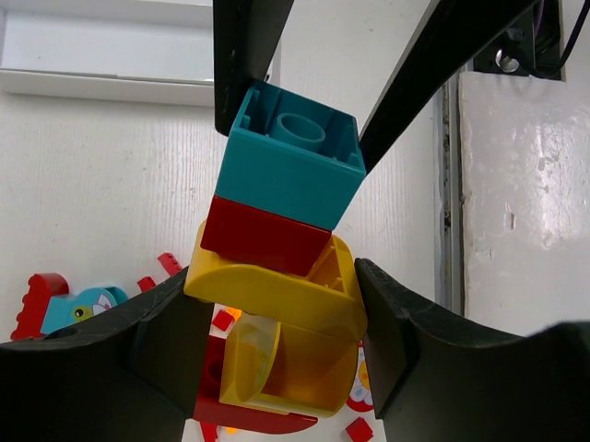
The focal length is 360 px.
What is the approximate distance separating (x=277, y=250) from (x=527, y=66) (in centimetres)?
46.7

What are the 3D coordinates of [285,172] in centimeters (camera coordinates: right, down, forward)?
(-0.3, -1.2, 8.4)

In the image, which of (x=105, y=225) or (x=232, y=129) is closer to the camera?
(x=232, y=129)

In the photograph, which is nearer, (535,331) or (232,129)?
(232,129)

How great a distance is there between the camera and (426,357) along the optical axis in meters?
0.066

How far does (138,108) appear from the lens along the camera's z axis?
367 mm

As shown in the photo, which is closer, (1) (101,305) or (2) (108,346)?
(2) (108,346)

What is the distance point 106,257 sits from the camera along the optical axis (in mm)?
348

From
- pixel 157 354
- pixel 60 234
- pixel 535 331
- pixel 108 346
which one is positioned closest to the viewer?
pixel 108 346

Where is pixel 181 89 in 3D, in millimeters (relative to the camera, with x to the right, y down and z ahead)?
(-111, -130, 341)

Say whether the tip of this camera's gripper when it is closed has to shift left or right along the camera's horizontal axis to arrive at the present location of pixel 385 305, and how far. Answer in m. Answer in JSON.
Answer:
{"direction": "right", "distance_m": 0.029}

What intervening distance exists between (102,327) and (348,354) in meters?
0.081

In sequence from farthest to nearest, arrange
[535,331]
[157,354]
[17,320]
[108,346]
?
[535,331]
[17,320]
[157,354]
[108,346]

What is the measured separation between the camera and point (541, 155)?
41.8cm

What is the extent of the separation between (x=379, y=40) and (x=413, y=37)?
15.20 inches

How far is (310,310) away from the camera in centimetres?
11.5

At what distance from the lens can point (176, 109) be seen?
37.1 centimetres

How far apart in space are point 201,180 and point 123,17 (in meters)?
0.188

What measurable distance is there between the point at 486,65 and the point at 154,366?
47.3 centimetres

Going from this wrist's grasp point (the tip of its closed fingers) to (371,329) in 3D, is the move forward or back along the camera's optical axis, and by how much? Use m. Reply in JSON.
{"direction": "back", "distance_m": 0.033}

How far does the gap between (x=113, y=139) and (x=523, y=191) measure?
44.9cm

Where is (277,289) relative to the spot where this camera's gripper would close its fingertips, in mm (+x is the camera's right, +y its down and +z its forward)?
(0, 3, -40)

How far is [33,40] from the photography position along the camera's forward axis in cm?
35.7

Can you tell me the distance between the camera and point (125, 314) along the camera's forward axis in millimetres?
88

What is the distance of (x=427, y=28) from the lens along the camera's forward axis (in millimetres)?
68

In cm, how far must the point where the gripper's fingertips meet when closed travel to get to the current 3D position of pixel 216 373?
5.8

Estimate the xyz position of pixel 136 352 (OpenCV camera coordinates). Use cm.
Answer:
(-3.5, 2.8, 7.9)
